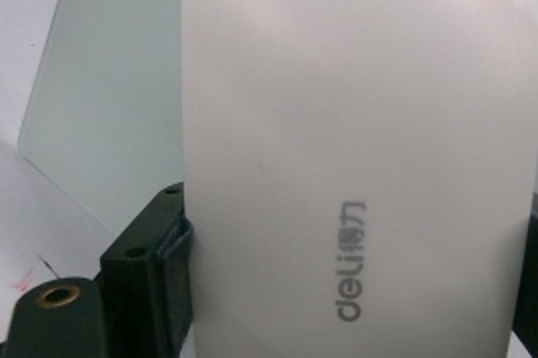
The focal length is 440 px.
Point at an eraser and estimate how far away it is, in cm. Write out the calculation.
Pixel: (353, 157)
Endpoints: (186, 195), (530, 195)
Size in pixels = 530 - 186 = 344 px
Actual size: about 6.5 cm
Depth = focal length * actual size / size in pixels = 440 * 6.5 / 344 = 8.3 cm
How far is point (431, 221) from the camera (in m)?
0.08
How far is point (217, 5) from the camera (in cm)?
7.7
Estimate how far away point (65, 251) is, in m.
0.20
